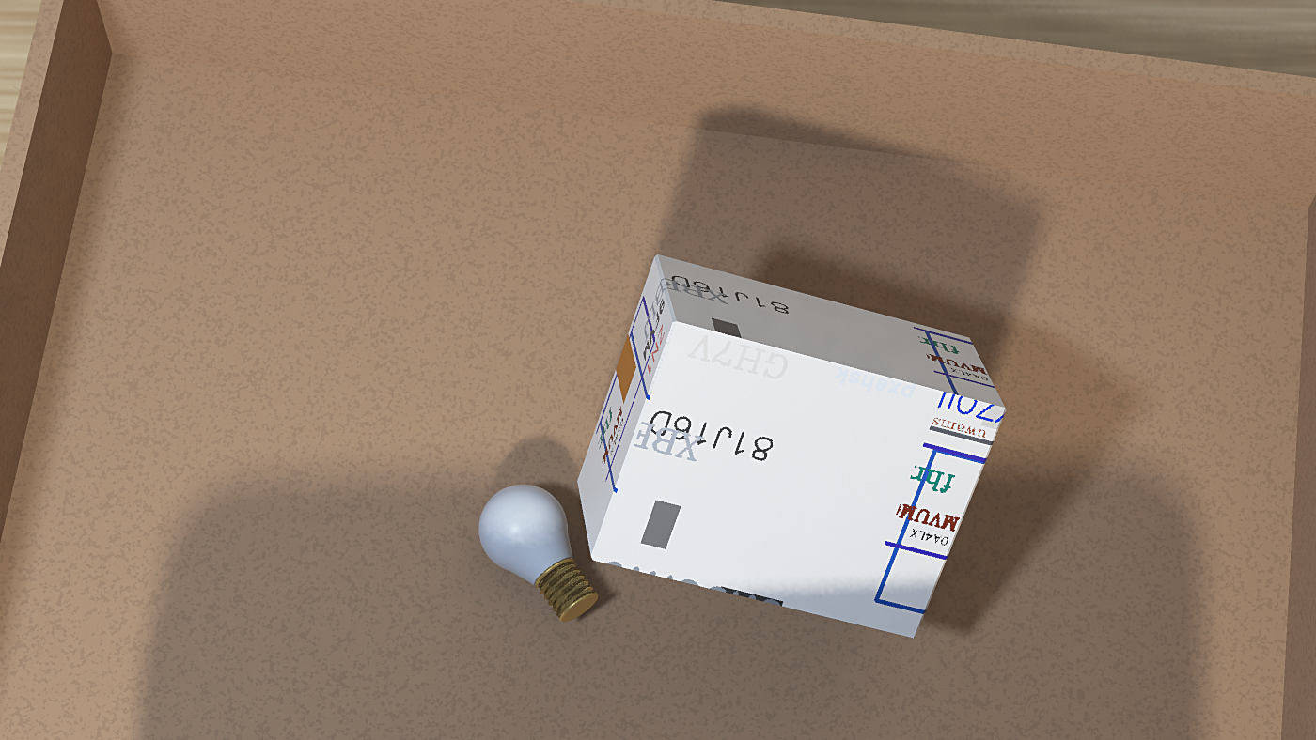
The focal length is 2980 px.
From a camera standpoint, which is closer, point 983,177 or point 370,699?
point 370,699

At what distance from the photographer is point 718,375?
81.7 centimetres

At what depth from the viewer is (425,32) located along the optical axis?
920mm

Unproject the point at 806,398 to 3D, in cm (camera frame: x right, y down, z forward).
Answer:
(4.1, 0.8, 82.2)

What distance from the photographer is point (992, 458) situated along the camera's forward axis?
3.003 feet

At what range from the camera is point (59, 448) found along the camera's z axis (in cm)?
90.8

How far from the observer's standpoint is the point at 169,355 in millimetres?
921

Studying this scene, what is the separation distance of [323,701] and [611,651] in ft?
0.28

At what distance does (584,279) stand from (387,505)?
0.315ft

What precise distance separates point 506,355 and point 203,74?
0.14 metres

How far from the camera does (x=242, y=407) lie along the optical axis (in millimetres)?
915

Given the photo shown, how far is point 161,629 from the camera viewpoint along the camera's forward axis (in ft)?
2.91

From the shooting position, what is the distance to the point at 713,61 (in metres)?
0.91

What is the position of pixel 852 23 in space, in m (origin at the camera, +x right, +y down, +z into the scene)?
(0.058, -0.103, 0.890)

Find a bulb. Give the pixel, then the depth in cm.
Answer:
[536, 547], 87.6 cm

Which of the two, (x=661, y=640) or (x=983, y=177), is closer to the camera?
(x=661, y=640)

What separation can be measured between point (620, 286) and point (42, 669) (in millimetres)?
212
